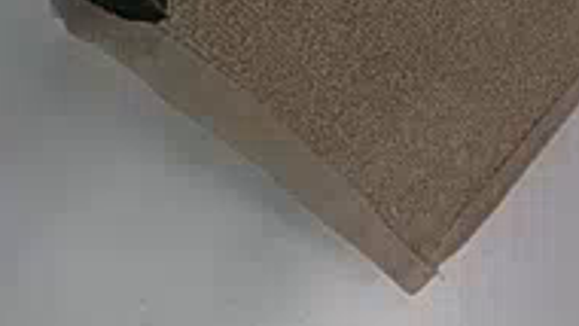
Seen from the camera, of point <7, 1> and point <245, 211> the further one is point <245, 211>.
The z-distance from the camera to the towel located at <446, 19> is 233 mm.
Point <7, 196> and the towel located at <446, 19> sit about 155 mm from each other.
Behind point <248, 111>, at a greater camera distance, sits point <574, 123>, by 37 mm.
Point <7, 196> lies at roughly 229 mm from the camera.
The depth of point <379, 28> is 229 mm.
